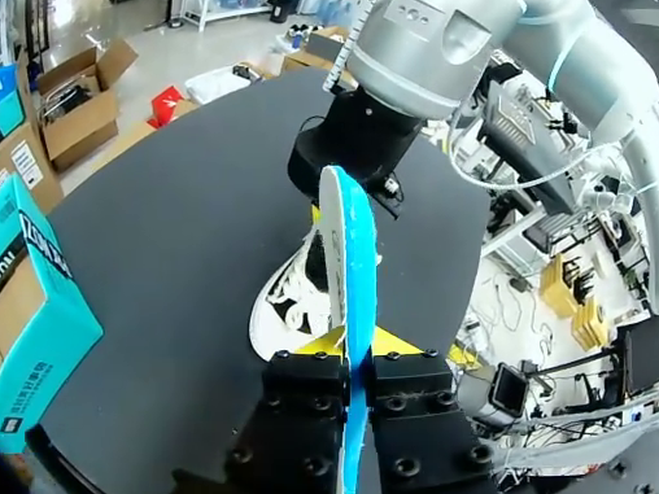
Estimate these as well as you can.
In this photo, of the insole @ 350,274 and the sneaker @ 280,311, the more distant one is the sneaker.
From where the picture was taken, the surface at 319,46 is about 46.0 inches away.
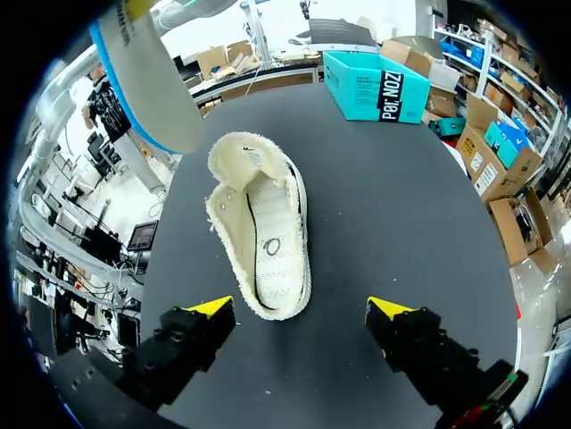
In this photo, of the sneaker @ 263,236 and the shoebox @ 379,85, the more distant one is the shoebox.
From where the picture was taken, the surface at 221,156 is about 6.8 inches away.
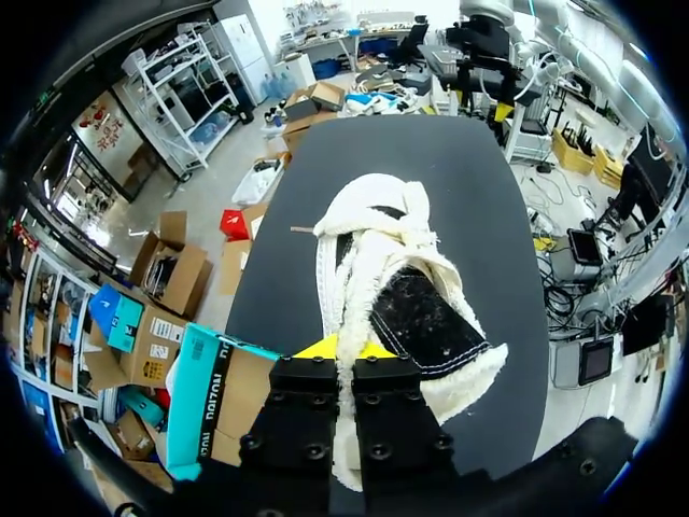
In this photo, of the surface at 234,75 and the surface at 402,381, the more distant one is the surface at 234,75.
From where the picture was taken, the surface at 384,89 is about 44.6 inches away.
